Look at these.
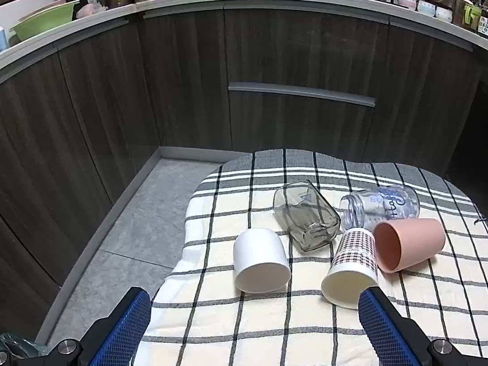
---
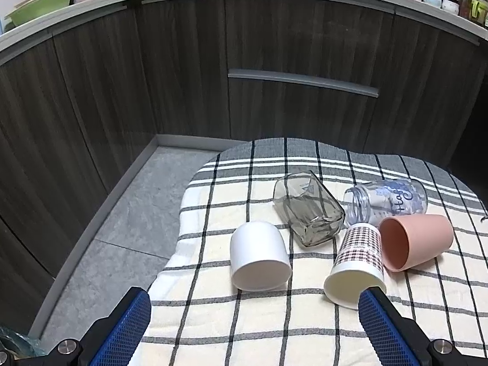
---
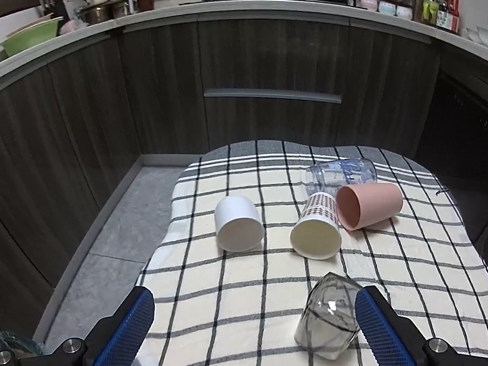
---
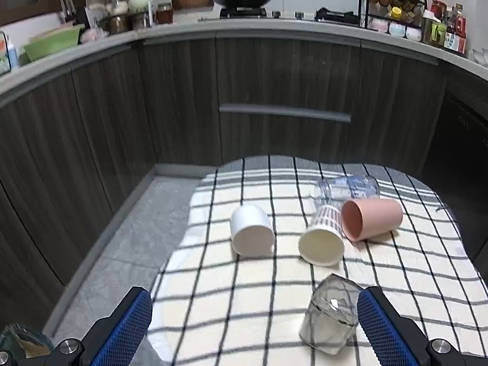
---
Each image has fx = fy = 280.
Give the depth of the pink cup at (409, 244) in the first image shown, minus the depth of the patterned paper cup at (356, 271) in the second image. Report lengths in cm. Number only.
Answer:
5.3
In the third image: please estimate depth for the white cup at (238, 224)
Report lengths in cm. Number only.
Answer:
37.7
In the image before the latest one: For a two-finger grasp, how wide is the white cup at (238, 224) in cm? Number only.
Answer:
6.6
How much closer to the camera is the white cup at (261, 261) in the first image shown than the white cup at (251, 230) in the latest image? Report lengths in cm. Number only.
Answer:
11.1
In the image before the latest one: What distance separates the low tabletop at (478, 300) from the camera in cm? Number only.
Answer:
32.4
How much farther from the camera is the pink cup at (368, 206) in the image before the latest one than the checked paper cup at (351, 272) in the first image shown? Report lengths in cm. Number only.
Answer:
10.8
